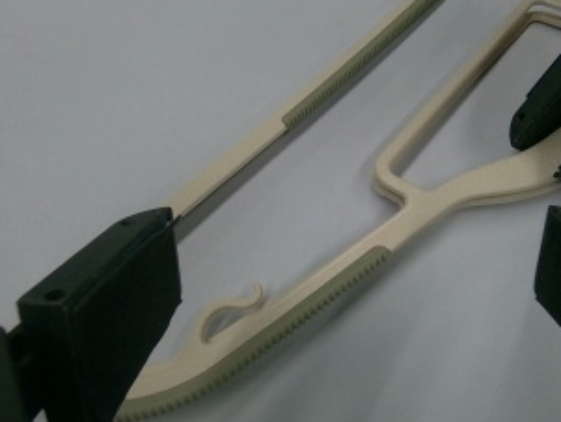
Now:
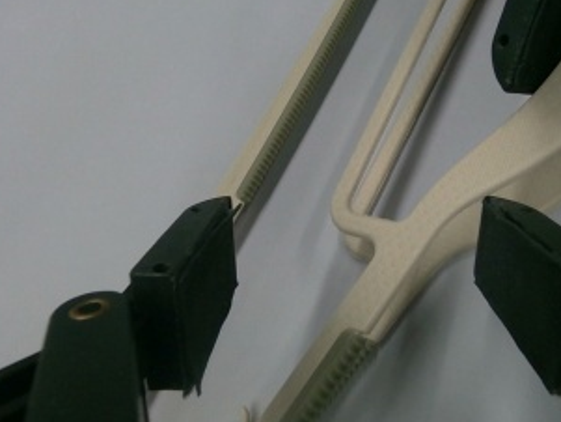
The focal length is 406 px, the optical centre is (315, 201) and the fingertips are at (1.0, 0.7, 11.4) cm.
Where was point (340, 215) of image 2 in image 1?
[382, 174]
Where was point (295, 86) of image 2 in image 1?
[355, 52]
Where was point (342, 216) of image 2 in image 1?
[384, 174]
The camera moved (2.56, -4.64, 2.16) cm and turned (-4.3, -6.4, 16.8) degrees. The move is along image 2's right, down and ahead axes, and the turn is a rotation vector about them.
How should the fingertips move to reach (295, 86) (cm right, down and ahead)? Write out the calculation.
In image 1: (355, 52)
Lens distortion: small
With the camera's turn undone = (355, 52) rotated by (4.3, 6.4, -16.8) degrees = (351, 3)
Shift in y = 3 - 86 = -83 px
Pixels from centre = 3 - 201 = -198 px
Depth = (focal length * move down - pixels from centre * move ahead) / shift = (406 * (-4.64) - (-198) * 2.16) / (-83) = (-1883.84 - (-427.68)) / (-83) = -1456.16 / (-83) = 17.5 cm
Right of the camera = (x - centre x) * depth / focal length = (295 - 315) * 17.5 / 406 = -0.9 cm
Down from the camera = (y - centre y) * depth / focal length = (86 - 201) * 17.5 / 406 = -5.0 cm
Offset = (right, down, depth) - fingertips = (-0.9, -5.0, 17.5) - (1.0, 0.7, 11.4) = (-1.9, -5.7, 6.1) cm
Between the fingers? no
